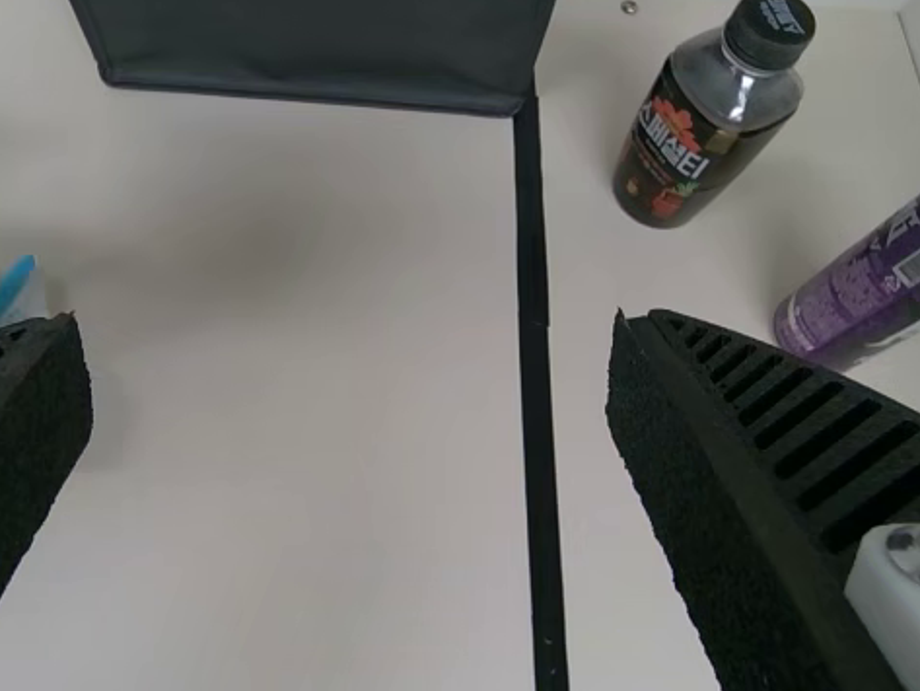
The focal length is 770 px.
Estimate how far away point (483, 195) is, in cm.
51.3
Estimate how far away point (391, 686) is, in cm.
38.4
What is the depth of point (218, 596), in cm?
39.6
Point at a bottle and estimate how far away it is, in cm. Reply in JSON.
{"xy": [724, 92], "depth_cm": 40.3}
